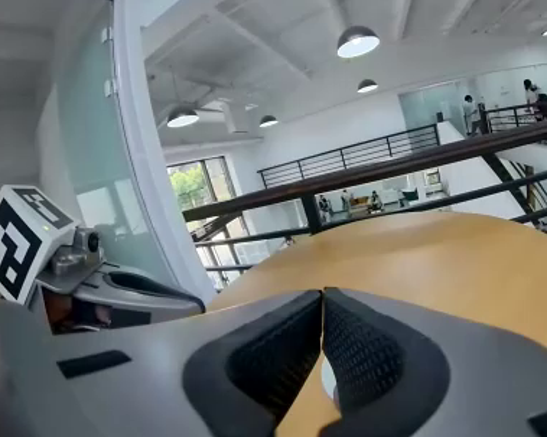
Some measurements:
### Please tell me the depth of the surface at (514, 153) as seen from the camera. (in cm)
277.1 centimeters

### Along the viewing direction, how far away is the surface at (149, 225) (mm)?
1128 millimeters

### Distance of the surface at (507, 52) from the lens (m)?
2.624 meters

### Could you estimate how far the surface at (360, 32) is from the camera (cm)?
166.8 centimeters

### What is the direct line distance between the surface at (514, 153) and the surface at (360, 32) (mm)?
4538 millimeters

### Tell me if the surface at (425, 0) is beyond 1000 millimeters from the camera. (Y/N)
Y

